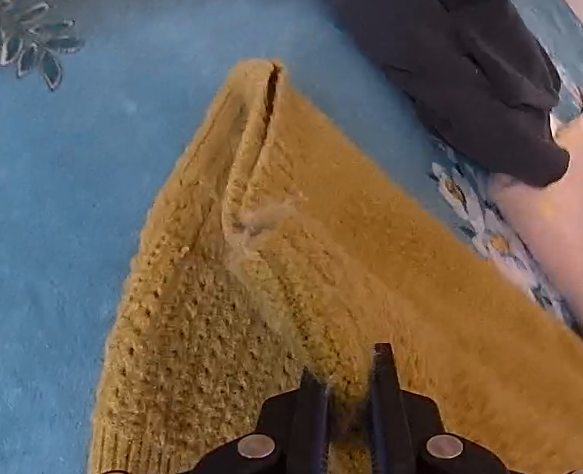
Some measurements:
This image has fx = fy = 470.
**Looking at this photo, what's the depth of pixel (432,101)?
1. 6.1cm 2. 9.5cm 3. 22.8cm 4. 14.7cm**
3

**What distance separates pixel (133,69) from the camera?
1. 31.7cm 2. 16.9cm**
2

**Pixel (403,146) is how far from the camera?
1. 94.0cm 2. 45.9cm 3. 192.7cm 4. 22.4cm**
4

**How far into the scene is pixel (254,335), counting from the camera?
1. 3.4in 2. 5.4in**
2

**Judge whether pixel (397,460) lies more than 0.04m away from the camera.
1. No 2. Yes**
2

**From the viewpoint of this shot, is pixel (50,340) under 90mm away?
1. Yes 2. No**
2

